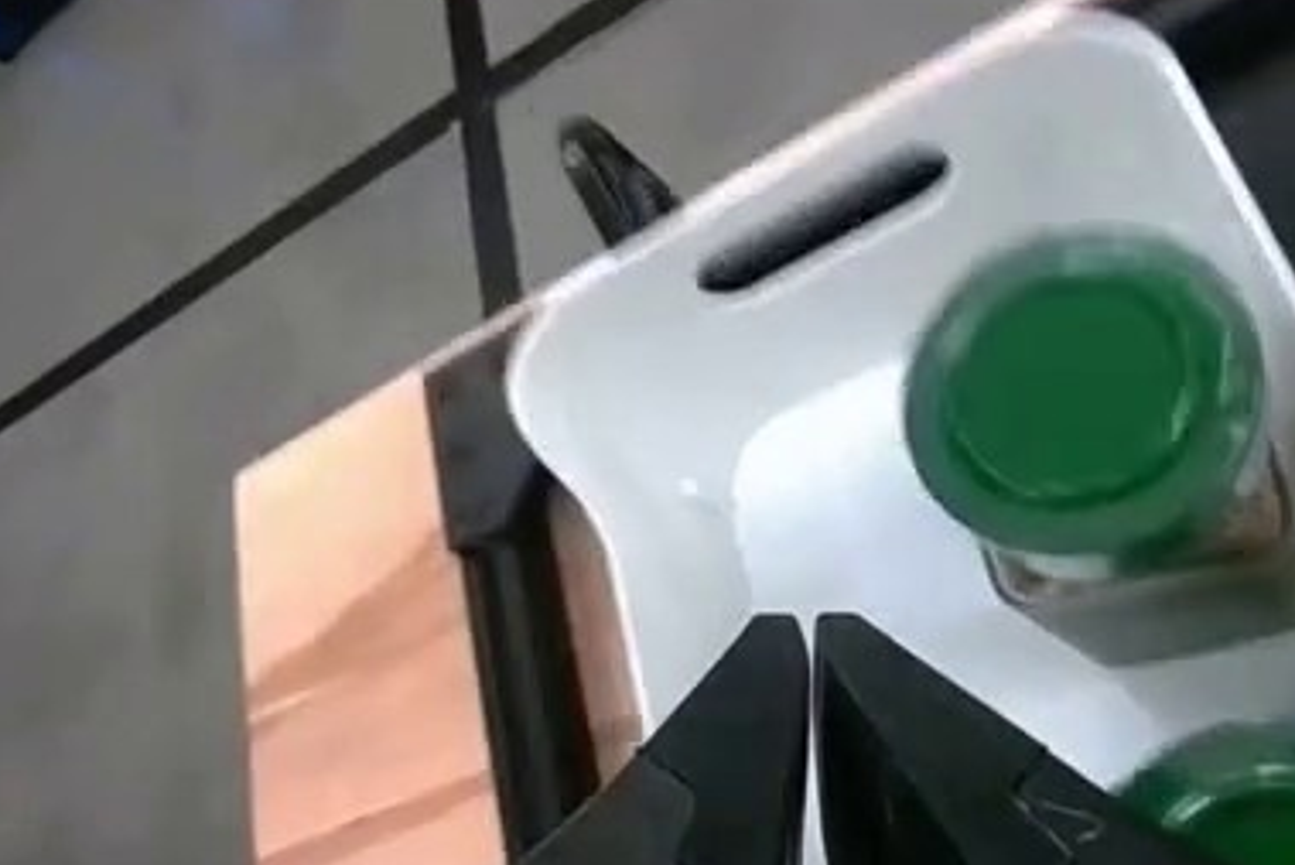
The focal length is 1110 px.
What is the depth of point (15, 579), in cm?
216.2
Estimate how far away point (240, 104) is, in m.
2.204
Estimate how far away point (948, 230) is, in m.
0.236
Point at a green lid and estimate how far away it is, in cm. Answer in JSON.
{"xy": [1081, 398], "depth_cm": 13.9}
